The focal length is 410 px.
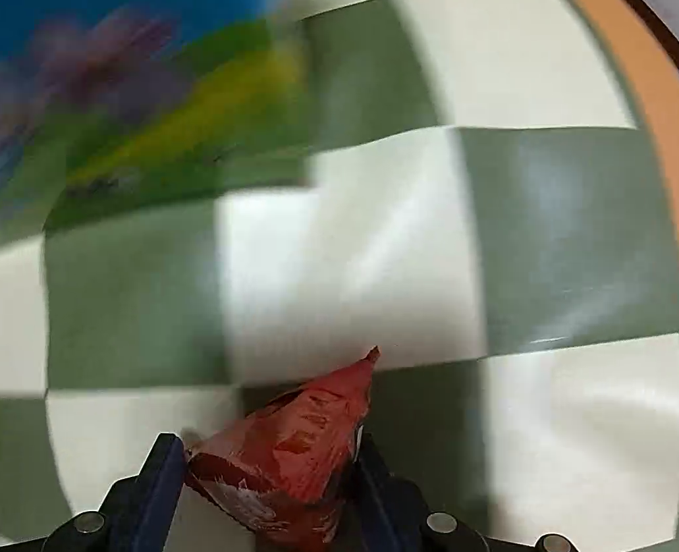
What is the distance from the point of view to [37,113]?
79 mm

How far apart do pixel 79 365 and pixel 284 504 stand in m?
0.08

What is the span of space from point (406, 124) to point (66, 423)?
0.15 m

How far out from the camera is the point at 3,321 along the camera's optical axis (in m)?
0.12

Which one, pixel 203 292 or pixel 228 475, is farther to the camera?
pixel 203 292

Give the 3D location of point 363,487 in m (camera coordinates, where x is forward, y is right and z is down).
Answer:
(0.087, 0.007, 0.049)

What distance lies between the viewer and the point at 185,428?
0.10m

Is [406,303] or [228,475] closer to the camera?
[228,475]

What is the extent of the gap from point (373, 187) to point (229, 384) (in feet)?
0.23

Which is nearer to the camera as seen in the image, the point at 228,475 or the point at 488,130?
the point at 228,475

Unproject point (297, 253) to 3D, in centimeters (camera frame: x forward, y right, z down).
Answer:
(11.3, -1.2, -0.6)

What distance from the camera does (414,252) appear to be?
11.1 centimetres

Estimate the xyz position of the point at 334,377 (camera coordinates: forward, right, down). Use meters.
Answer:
(0.100, -0.001, 0.025)

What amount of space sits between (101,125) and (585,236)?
0.455 feet

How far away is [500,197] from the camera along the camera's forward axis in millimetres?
111

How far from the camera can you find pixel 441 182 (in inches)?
4.48

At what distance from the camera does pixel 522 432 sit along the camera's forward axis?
0.320ft

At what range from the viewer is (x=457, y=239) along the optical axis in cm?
11.0

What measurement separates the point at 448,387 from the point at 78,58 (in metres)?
0.12

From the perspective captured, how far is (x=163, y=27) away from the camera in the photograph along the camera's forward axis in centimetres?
6.9

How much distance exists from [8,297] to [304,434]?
12.7 centimetres
